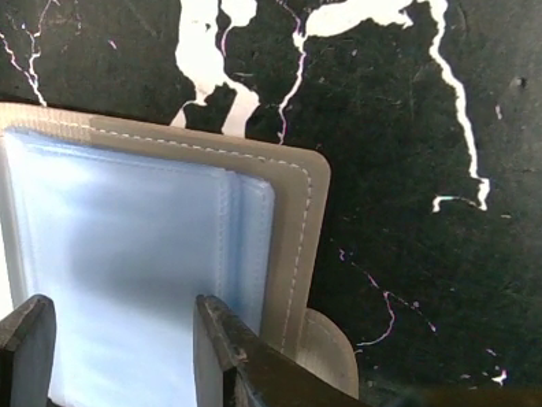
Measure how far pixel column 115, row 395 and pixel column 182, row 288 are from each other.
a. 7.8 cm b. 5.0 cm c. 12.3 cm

b

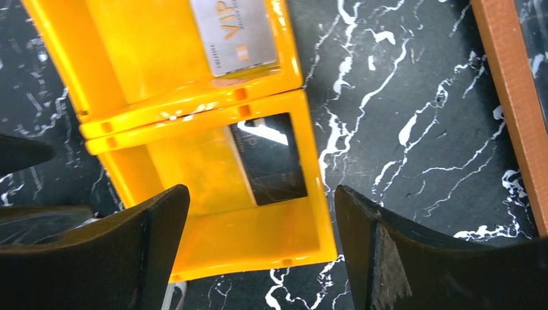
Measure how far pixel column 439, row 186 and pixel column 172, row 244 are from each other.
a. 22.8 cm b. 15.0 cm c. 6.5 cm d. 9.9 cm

a

